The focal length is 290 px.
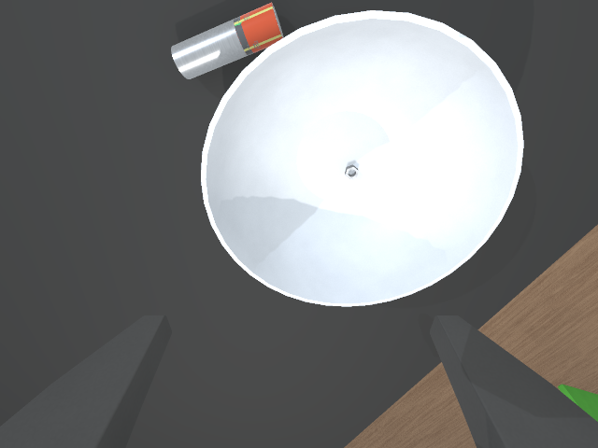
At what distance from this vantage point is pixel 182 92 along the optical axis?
216mm

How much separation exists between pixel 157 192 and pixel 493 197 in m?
0.261

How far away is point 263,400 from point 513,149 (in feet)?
1.494

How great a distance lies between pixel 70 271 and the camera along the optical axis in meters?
0.312

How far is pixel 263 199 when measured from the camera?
9.33 inches

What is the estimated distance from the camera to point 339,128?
0.224 meters

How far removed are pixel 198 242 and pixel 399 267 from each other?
7.41 inches

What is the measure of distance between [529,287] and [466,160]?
1818 mm

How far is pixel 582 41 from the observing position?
0.196 meters

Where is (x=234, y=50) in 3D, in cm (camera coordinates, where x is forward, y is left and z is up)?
(18.5, 4.1, 10.9)

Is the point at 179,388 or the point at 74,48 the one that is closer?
the point at 74,48

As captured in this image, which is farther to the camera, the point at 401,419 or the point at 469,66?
the point at 401,419

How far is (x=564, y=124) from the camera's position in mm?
224

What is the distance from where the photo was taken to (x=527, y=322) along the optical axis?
1.730 meters

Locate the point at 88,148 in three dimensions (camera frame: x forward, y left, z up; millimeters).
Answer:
(240, 172, 62)

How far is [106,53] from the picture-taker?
20.4 cm

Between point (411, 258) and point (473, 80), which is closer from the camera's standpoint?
point (473, 80)
